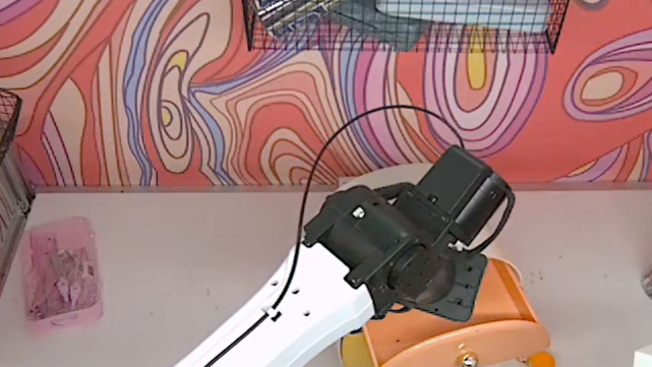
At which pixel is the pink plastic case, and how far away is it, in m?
(60, 279), 1.091 m
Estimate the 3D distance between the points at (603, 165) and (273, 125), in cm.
55.2
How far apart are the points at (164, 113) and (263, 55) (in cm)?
19.0
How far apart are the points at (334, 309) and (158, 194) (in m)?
0.824
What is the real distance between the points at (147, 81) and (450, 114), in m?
0.463
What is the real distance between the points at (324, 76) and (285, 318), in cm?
68.8
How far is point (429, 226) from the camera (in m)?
0.565
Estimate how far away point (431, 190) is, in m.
0.575
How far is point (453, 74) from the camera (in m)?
1.114
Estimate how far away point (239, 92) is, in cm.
112.7
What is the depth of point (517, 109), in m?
1.157
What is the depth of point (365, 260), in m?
0.507
